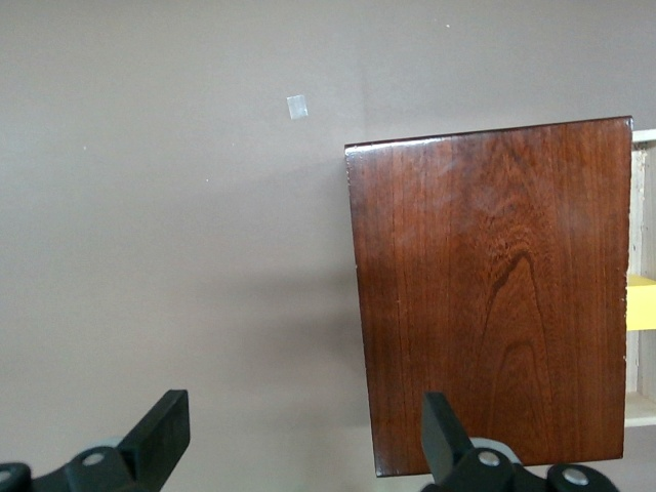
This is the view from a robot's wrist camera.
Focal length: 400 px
the yellow block near (x=641, y=292) forward offset from fingertips along the tool axis = 24.6 centimetres
end effector lateral offset to the yellow block near (x=641, y=292) = right by 33.2 centimetres
